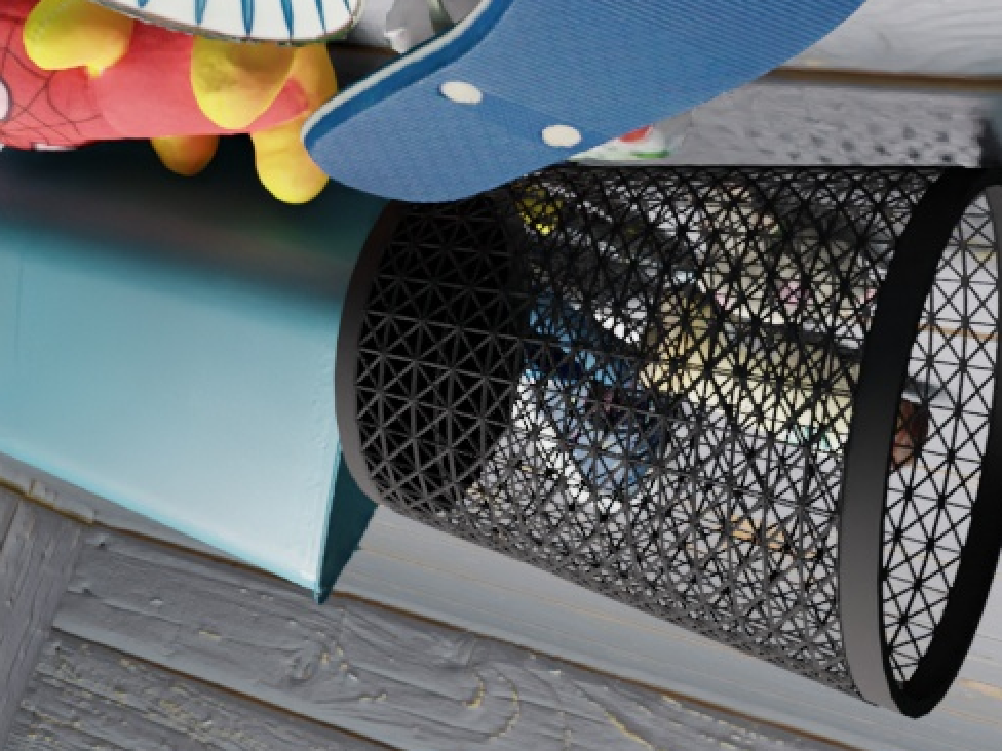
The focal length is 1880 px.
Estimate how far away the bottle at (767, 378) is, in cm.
105.9
